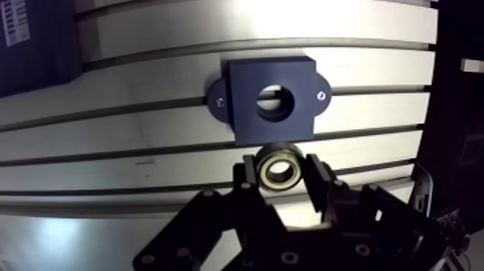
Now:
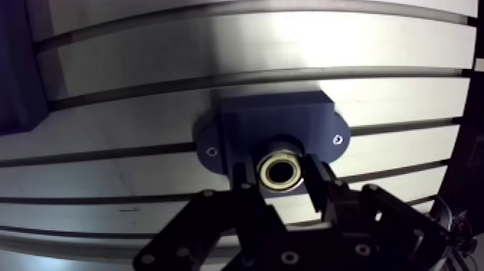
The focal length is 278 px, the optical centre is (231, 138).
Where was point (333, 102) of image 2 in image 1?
[314, 62]
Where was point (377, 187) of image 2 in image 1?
on the gripper
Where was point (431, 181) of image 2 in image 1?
[409, 144]
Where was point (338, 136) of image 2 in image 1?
[321, 93]
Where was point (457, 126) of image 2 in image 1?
[428, 94]
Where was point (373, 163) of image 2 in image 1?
[354, 122]
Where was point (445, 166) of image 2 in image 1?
[420, 131]
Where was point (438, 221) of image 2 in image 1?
[421, 186]
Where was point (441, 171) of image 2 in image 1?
[417, 135]
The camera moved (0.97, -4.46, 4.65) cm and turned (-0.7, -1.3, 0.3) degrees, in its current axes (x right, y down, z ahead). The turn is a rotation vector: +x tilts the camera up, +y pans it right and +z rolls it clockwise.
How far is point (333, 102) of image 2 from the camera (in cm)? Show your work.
Match in image 1: (314, 62)
Lens distortion: too large to triangulate
Estimated depth ~ 17.2 cm
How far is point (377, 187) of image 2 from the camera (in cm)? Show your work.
Match in image 1: it moves with the camera, so can't triangulate
Estimated depth ~ 12.8 cm
